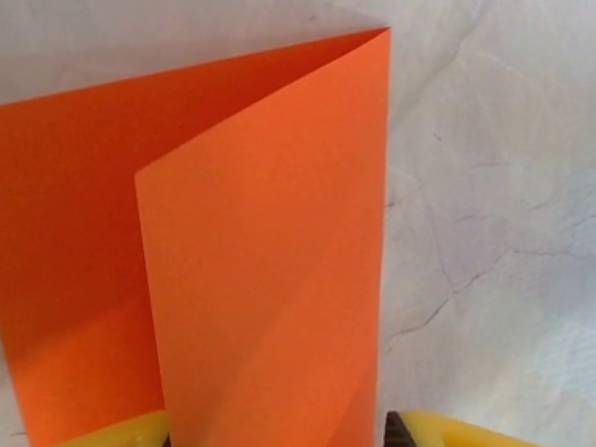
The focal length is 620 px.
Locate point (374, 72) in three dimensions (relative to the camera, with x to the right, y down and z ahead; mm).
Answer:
(17, -34, 141)

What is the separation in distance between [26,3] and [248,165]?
0.160 feet

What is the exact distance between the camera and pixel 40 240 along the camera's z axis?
97 mm

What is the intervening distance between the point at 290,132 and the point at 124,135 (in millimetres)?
37

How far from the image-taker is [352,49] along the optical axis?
134mm

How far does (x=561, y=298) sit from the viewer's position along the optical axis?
0.934ft

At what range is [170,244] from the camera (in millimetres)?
108

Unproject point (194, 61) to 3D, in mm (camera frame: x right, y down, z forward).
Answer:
(-18, -28, 107)

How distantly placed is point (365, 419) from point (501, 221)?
8.2cm

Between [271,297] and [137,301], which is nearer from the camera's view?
[137,301]

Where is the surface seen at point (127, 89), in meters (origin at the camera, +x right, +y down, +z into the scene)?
(-0.028, -0.022, 0.099)

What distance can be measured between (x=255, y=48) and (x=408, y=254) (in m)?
0.084

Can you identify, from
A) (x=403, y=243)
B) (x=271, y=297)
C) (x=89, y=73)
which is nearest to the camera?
(x=89, y=73)

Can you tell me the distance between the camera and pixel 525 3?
18.1 cm

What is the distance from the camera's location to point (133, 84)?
0.328 ft

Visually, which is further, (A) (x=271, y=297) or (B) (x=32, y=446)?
(A) (x=271, y=297)

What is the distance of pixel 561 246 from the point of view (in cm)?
26.4

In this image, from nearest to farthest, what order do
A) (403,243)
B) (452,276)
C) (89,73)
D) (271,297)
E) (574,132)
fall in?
(89,73) → (271,297) → (403,243) → (452,276) → (574,132)

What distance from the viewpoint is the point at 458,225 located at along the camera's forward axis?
194mm

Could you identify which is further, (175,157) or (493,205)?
(493,205)

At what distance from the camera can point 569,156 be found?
241 millimetres

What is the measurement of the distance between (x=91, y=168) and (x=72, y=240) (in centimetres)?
1.2

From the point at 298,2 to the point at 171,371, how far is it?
0.243 ft
